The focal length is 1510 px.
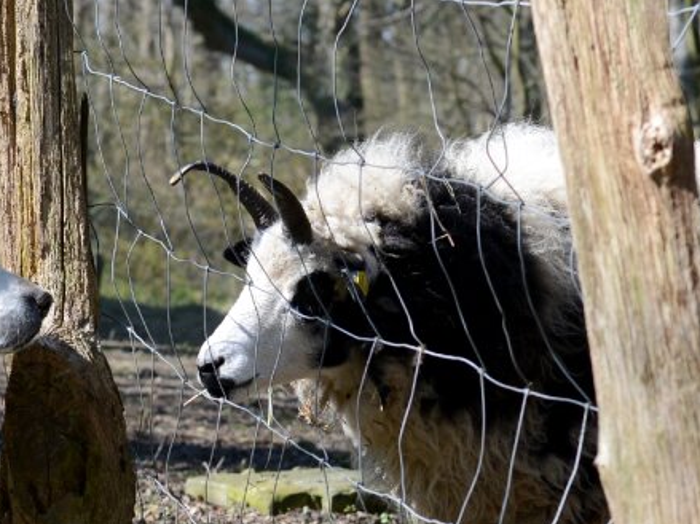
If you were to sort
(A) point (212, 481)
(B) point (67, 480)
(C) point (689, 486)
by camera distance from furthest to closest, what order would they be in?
(A) point (212, 481) → (B) point (67, 480) → (C) point (689, 486)

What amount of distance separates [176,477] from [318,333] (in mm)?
4129

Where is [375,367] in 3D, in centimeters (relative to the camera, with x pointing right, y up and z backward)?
(7, -31, -444)

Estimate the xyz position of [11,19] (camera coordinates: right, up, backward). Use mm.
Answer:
(-915, 659, -4057)

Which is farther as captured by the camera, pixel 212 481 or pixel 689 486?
pixel 212 481

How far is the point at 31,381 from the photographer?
4039 millimetres

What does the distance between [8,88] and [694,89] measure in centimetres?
1380

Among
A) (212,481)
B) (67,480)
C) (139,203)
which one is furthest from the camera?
(139,203)

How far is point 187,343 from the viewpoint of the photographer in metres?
14.6

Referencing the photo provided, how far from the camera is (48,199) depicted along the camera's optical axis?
13.4 feet

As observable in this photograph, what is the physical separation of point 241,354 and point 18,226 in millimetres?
741

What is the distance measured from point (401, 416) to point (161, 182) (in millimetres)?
14675

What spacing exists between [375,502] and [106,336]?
7562mm

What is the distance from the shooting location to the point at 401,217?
438 cm

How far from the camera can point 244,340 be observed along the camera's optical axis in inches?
172

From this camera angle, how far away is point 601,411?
2444 millimetres

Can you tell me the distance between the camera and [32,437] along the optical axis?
4.01 metres

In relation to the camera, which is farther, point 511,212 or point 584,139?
point 511,212

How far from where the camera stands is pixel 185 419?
35.0 ft

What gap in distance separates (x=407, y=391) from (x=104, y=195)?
17.2 m

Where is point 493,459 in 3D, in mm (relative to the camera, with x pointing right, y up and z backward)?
(406, -563, -4355)

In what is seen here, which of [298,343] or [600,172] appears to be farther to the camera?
[298,343]

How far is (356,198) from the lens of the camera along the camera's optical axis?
14.7 feet
